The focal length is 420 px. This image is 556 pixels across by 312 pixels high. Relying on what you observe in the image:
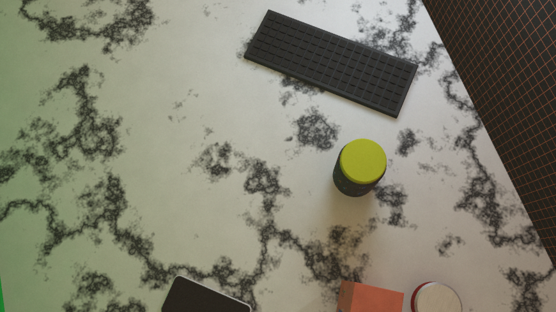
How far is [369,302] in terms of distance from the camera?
60.5cm

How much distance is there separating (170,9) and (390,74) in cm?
52.5

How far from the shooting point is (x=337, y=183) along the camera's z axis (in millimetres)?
808

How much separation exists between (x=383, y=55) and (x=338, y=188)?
12.26 inches

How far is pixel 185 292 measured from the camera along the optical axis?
795 mm

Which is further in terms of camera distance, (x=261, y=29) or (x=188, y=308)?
(x=261, y=29)

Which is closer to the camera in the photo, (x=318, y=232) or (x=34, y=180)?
(x=318, y=232)

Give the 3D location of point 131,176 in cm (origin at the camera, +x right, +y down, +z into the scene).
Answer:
(-30.5, 4.3, 87.1)

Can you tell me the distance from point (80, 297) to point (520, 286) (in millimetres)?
837

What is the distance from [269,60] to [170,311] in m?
0.547

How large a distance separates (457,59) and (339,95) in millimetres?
412

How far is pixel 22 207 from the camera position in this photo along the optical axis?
0.863 meters

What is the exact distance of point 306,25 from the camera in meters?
0.934

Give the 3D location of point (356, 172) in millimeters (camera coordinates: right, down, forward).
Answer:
(135, 29, 721)

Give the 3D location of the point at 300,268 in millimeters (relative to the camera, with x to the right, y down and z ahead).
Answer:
(44, 218, 805)

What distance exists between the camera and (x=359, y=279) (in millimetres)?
795

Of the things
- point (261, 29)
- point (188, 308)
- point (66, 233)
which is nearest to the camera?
point (188, 308)

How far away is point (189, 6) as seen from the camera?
0.977 m

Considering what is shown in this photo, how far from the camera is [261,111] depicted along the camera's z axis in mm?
897

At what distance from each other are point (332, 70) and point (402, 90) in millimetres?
156

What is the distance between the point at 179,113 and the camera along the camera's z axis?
0.905 m

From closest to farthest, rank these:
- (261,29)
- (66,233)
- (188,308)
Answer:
(188,308), (66,233), (261,29)
